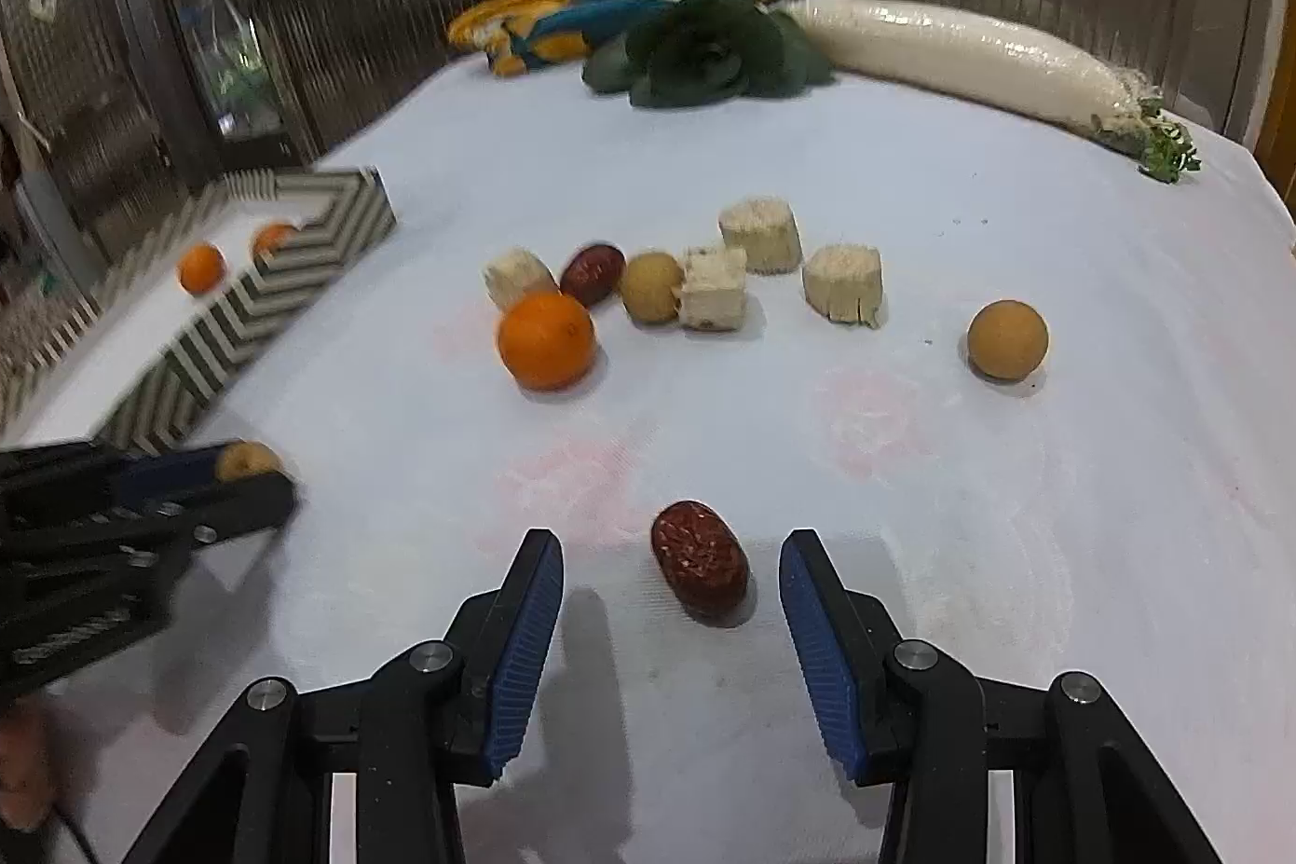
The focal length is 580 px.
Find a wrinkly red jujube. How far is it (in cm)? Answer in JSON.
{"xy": [700, 560], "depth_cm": 12.7}
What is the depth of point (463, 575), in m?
0.146
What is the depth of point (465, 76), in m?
0.509
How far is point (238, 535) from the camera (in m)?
0.137
